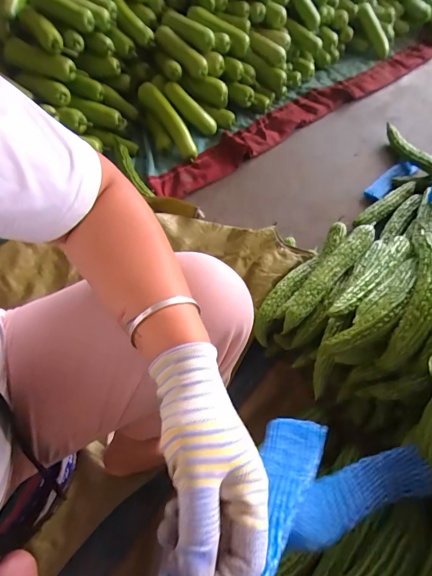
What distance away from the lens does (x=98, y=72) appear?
1.055 m

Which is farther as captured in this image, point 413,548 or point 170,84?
point 170,84

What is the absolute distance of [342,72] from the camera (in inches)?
54.57

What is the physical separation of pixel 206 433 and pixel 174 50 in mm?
1172

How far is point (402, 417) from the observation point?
574 millimetres

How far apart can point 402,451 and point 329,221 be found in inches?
24.93

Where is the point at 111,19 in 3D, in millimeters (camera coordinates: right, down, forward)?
(-310, -796, 1021)

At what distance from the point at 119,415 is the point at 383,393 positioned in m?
0.415

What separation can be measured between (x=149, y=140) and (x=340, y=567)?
112.2cm

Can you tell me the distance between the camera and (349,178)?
100.8 cm

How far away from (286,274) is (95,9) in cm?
91.6

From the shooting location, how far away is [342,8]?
1.370 metres

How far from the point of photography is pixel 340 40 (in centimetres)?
142.4

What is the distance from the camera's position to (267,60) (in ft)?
3.865

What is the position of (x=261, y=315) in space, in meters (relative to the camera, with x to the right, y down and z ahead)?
(0.091, 0.056, 0.695)

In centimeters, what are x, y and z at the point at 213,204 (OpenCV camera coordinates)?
(-0.7, -24.3, 100.4)

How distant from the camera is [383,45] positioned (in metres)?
1.384

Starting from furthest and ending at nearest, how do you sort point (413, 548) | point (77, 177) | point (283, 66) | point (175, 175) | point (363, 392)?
point (283, 66) > point (175, 175) > point (363, 392) > point (413, 548) > point (77, 177)

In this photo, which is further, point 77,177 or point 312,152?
point 312,152

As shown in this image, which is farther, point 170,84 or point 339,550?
point 170,84

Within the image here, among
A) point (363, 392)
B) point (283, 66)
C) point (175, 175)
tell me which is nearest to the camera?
point (363, 392)

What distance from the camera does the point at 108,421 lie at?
386 millimetres

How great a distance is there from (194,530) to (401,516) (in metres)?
0.460
